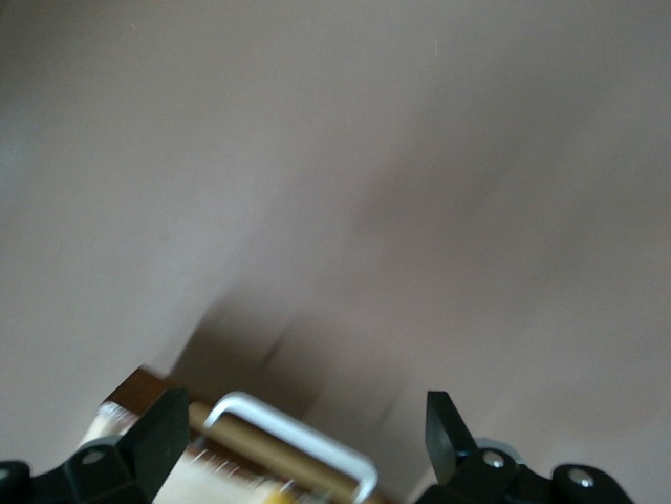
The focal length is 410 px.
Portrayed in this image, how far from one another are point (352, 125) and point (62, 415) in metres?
0.506

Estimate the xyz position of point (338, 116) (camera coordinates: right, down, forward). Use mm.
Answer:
(0, -157, 462)

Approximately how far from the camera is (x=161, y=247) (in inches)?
18.76

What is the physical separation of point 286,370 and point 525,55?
1.536 ft

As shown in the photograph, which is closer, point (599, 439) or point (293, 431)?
point (293, 431)

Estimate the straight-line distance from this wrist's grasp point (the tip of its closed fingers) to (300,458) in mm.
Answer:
230

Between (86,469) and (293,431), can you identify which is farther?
(293,431)

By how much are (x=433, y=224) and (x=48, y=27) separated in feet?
1.566

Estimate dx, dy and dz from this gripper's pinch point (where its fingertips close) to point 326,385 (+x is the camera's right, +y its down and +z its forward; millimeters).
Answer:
(-4, 108, 351)

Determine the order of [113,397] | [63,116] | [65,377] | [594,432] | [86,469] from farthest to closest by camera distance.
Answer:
1. [594,432]
2. [65,377]
3. [63,116]
4. [113,397]
5. [86,469]

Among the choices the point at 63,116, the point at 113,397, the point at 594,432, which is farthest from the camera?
the point at 594,432

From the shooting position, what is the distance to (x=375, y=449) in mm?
532

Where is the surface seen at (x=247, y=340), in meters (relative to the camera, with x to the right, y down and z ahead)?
(-0.111, 0.107, 0.500)

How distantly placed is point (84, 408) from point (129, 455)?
19.31 inches

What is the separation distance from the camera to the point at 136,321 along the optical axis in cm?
49.0

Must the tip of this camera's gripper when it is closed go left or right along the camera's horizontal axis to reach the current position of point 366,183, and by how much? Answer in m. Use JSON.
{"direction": "right", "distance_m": 0.044}

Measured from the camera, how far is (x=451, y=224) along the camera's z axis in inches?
19.21

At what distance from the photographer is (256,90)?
0.453m

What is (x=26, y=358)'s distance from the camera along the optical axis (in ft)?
1.611

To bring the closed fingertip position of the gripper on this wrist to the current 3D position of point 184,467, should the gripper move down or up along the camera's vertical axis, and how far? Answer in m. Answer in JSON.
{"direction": "down", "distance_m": 0.153}

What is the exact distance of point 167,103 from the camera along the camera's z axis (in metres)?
0.451

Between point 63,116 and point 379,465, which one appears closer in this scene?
point 63,116

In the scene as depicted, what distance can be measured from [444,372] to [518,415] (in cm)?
12.1

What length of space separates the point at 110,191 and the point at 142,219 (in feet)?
0.154

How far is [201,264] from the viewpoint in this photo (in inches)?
18.98

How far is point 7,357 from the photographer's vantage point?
490mm

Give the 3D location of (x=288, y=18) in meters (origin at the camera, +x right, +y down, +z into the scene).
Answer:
(-0.054, -0.258, 0.443)
